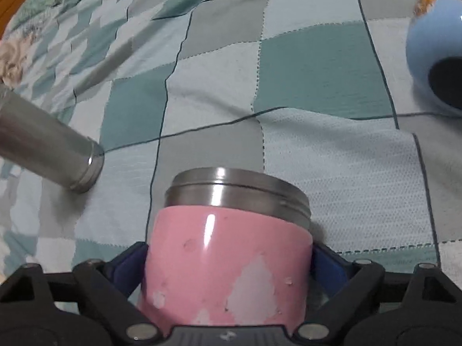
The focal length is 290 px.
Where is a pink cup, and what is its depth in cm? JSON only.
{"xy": [227, 258], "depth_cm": 9.7}
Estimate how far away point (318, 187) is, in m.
0.17
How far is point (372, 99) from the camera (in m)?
0.18
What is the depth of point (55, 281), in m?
0.08
